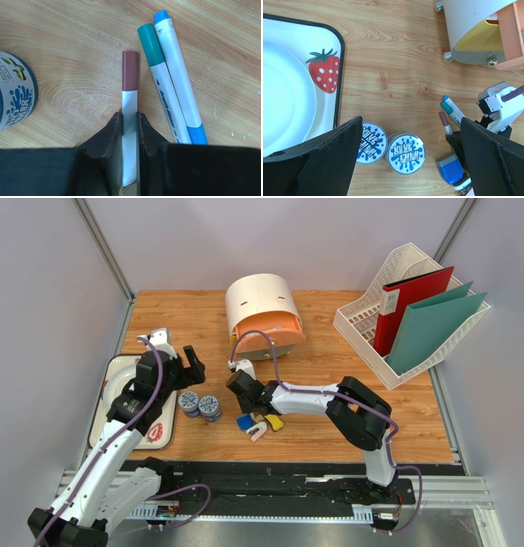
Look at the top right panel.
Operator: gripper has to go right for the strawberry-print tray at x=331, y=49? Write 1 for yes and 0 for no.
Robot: 0
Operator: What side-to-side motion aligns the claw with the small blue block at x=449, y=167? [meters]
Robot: Right: 0.074 meters.
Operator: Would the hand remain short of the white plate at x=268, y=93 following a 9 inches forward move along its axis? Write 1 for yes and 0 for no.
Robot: 0
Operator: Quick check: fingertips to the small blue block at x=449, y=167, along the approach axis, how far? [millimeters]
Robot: 39 millimeters.
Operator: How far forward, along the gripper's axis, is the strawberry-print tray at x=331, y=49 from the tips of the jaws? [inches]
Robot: 8.1 inches.
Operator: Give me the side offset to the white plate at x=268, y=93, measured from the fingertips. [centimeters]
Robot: Left: 23.7 centimeters.
